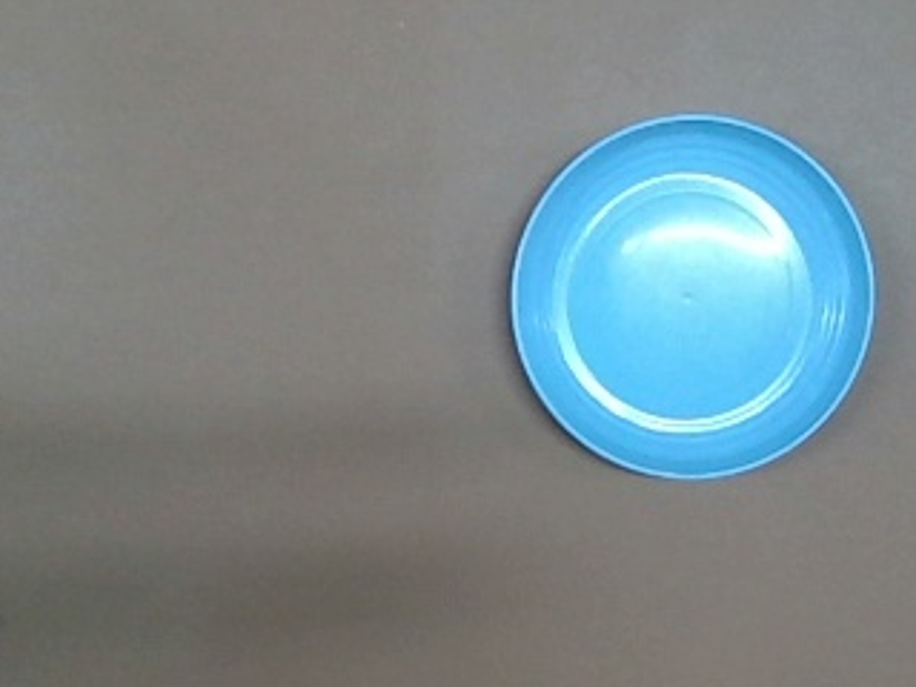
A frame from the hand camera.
Looking at the picture, what's the actual width of the blue plate near (x=697, y=293)? A rough figure will do. -> Around 20 cm, I'd say.
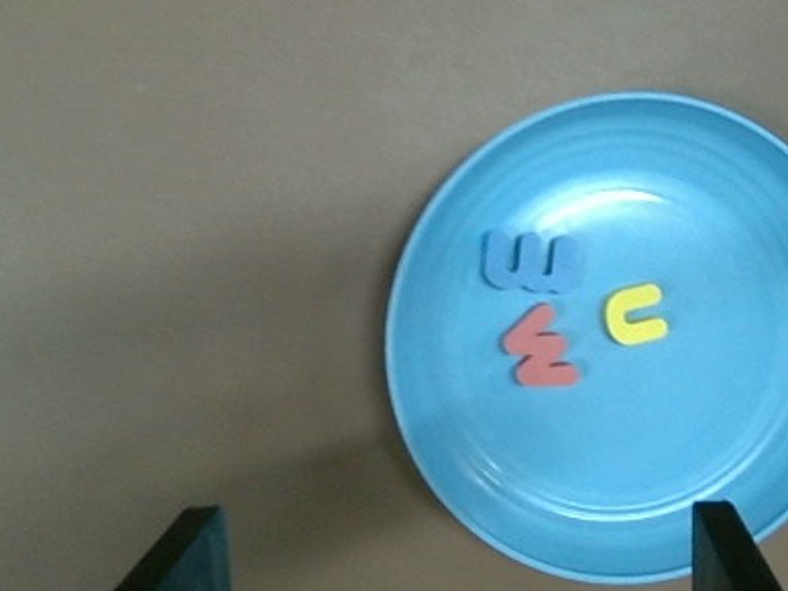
Looking at the picture, what's the actual width of the small blue lower-case letter near (x=520, y=263)? A rough figure will do. -> Around 2 cm, I'd say.
